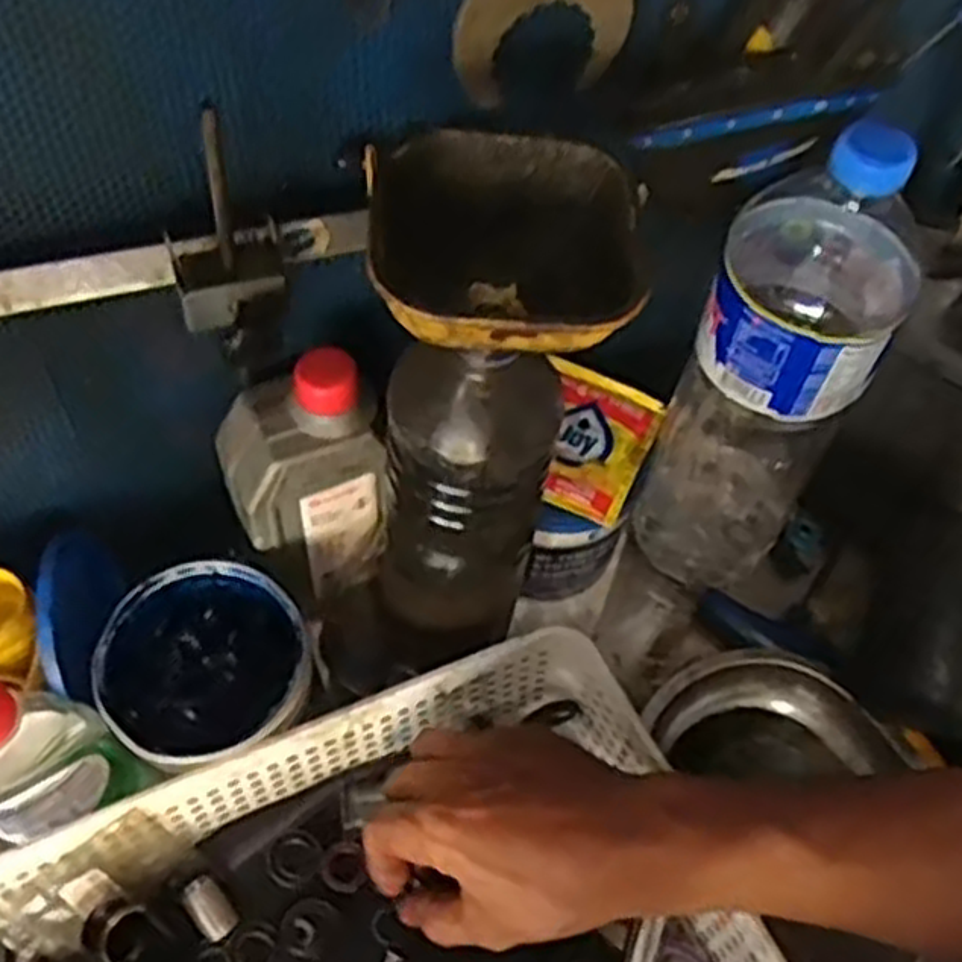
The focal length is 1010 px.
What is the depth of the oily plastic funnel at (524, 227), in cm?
36.0
